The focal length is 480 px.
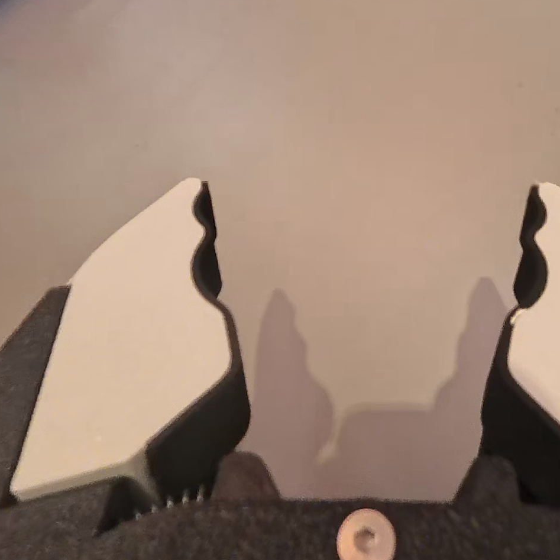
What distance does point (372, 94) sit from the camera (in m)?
0.276

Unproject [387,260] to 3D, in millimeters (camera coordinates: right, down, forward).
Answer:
(57, -12, 236)

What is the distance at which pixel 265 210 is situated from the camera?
278mm

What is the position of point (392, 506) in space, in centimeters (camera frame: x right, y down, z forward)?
(1.3, 2.4, 5.5)

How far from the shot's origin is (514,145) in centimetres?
22.7

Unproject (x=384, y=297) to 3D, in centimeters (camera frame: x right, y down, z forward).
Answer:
(5.4, 0.6, 23.0)

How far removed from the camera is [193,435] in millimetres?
73

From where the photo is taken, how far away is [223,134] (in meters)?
0.313

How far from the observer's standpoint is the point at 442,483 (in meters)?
0.194

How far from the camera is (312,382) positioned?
0.761 feet

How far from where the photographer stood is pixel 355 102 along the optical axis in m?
0.279

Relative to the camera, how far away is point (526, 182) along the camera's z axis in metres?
0.218
